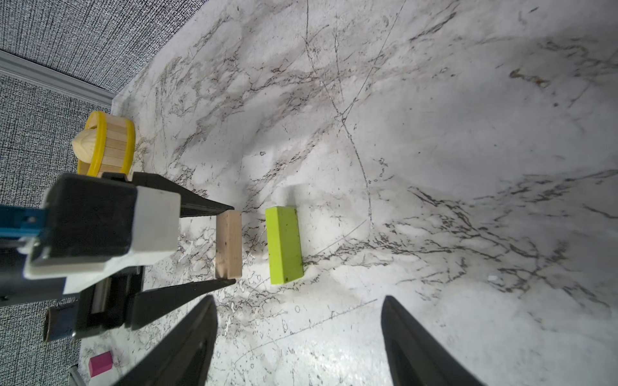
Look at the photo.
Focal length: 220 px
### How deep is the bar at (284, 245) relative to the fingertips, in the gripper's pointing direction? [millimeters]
79

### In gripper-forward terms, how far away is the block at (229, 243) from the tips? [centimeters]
9.6

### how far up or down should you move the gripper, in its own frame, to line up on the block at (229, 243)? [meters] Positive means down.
+0.049

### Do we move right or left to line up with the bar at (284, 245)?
left

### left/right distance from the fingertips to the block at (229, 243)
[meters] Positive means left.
+0.064

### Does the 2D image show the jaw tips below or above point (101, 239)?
below

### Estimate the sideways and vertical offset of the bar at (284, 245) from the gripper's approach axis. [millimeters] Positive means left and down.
(+11, +36)

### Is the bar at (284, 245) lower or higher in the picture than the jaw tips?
higher

